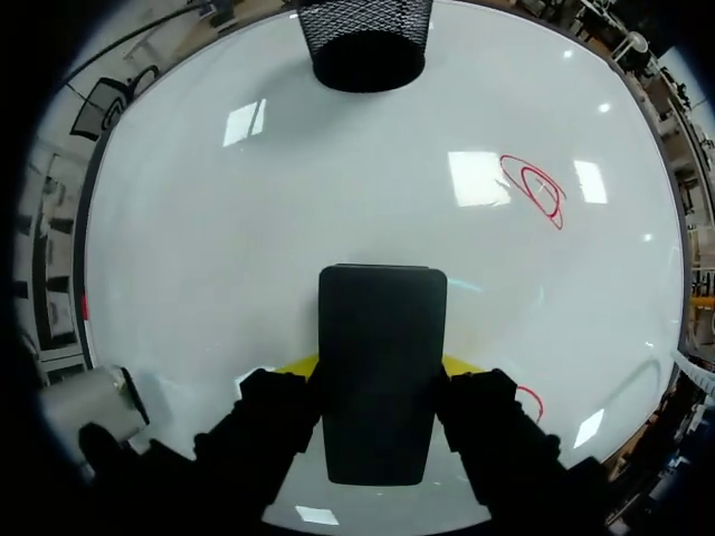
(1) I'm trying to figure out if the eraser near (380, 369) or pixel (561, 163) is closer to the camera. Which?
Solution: The closer one is the eraser near (380, 369).
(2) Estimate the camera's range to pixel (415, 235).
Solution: Looks like 0.117 m.
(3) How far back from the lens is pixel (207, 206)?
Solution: Maybe 0.123 m.
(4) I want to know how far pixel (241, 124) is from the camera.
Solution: 0.124 m, roughly.
